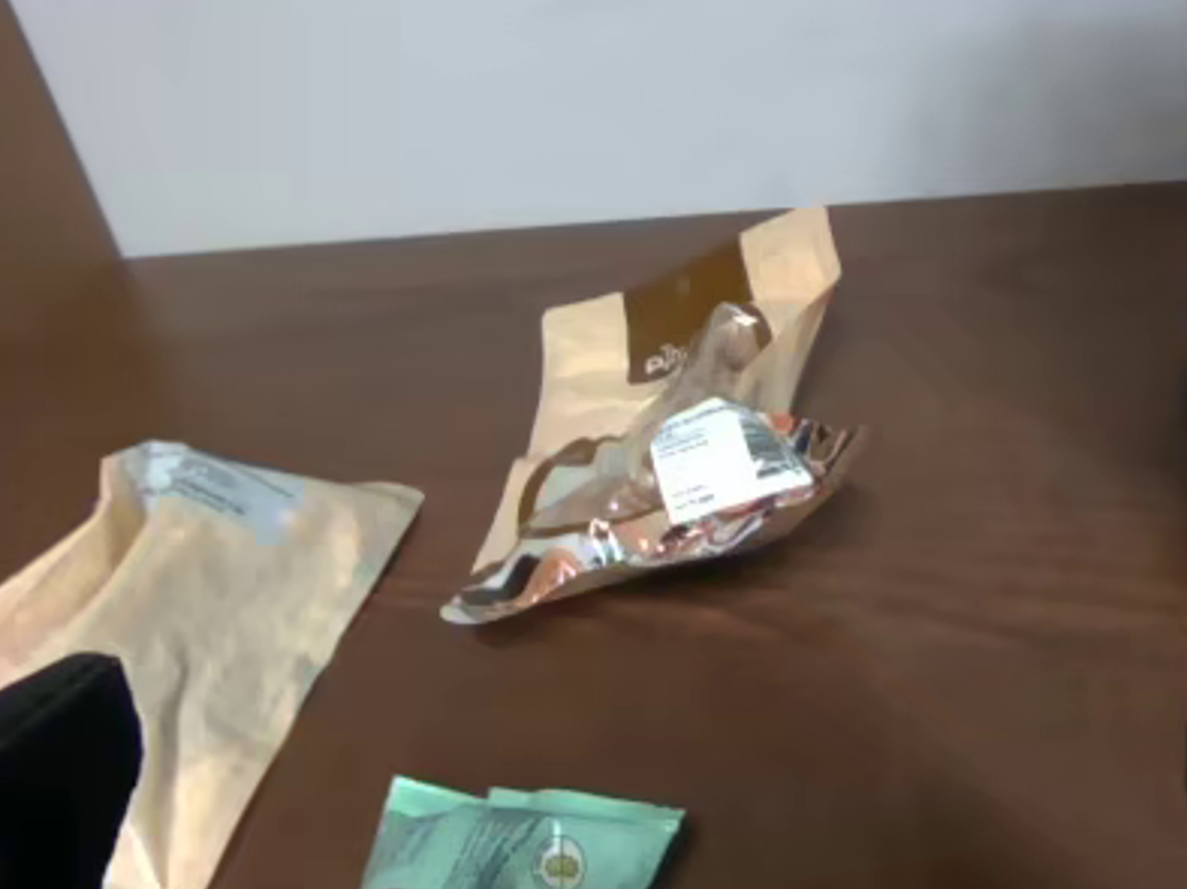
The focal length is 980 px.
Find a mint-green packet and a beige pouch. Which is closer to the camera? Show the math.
Mint-green packet: pixel (516, 848), depth ~ 23.2 cm
Beige pouch: pixel (215, 571), depth ~ 35.1 cm
Compare the depths: 23.2 < 35.1
Answer: mint-green packet
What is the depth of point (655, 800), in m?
0.281
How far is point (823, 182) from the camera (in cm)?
60.9
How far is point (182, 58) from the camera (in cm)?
65.0
